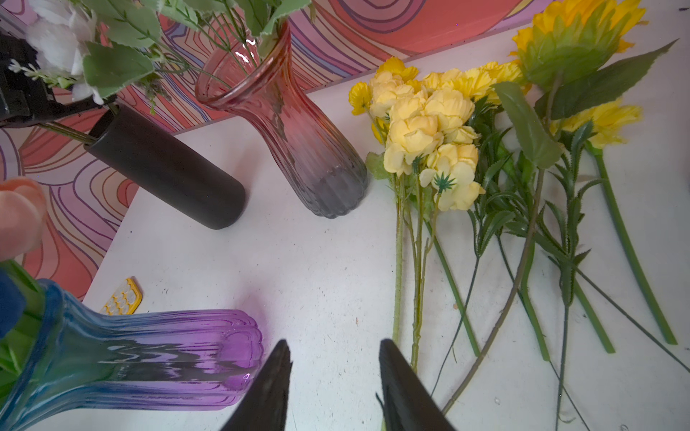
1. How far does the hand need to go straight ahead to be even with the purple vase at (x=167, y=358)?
8.5 centimetres.
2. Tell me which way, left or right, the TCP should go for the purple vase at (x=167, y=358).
Left.
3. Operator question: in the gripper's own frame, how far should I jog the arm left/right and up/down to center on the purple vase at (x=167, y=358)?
Left by 15.9 centimetres, then down by 13.0 centimetres.
